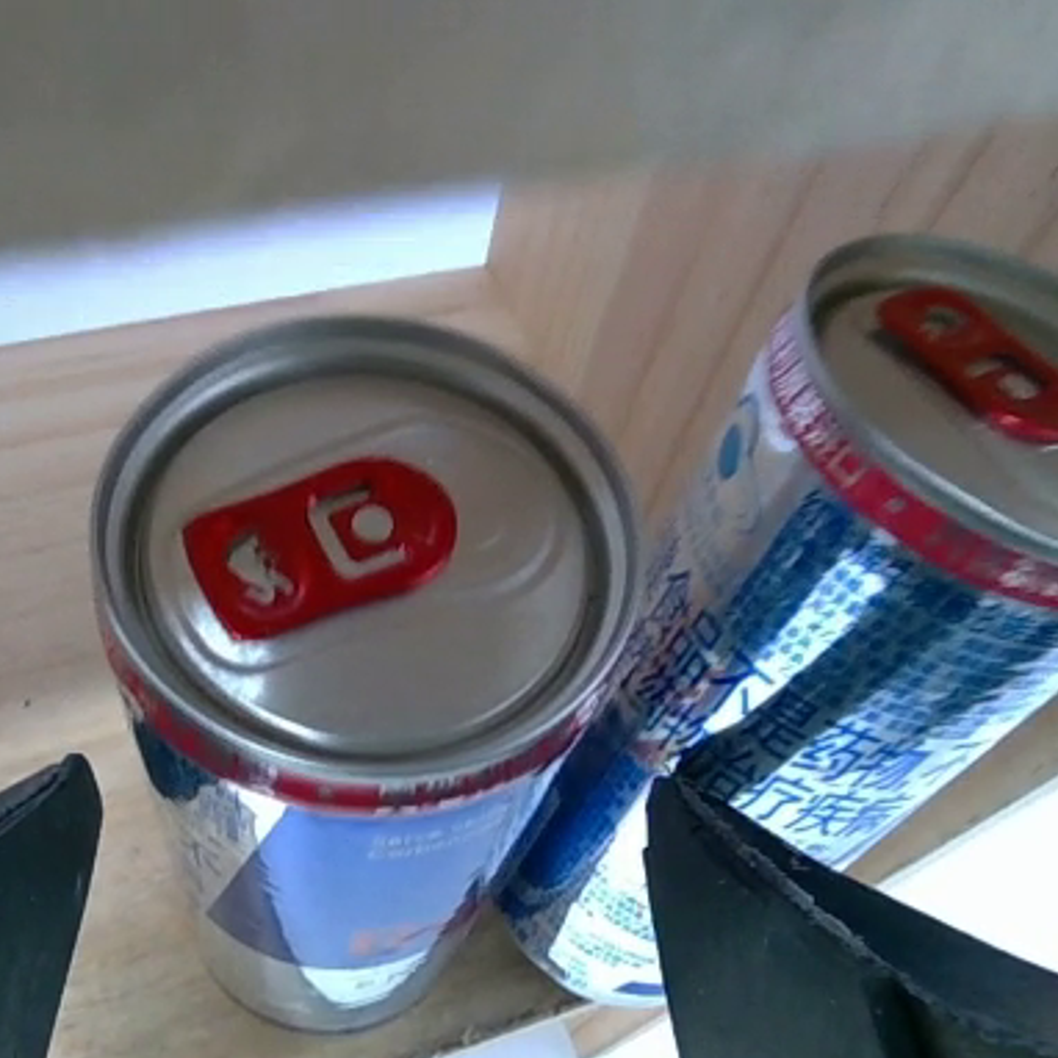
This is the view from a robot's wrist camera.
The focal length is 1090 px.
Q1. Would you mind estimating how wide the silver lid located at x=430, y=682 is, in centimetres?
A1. Looks like 5.1 cm.

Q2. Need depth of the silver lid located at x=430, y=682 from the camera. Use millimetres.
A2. That's 97 mm.

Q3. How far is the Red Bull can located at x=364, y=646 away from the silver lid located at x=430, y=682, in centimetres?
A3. ~0.7 cm

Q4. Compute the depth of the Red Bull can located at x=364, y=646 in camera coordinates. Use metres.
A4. The depth is 0.097 m.

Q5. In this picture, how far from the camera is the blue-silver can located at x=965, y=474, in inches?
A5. It's roughly 4.1 in from the lens.

